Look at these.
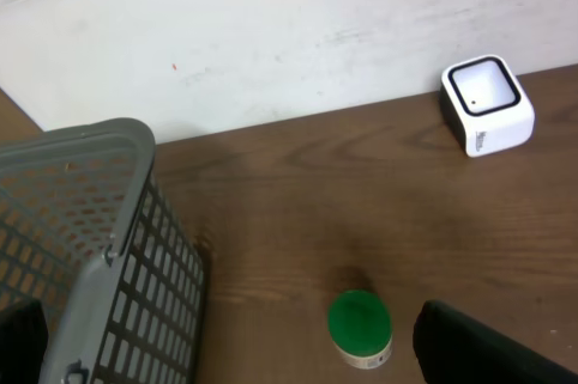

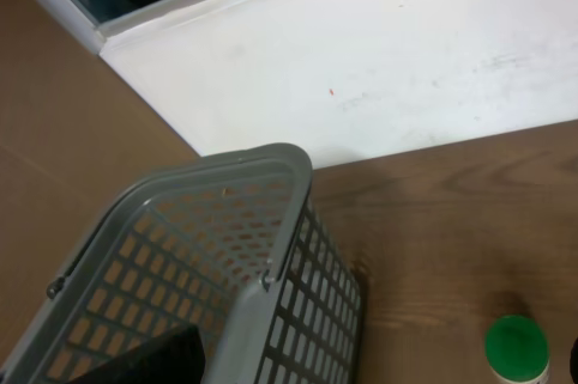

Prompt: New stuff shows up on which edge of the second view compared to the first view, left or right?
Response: left

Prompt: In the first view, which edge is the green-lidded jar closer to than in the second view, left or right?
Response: left

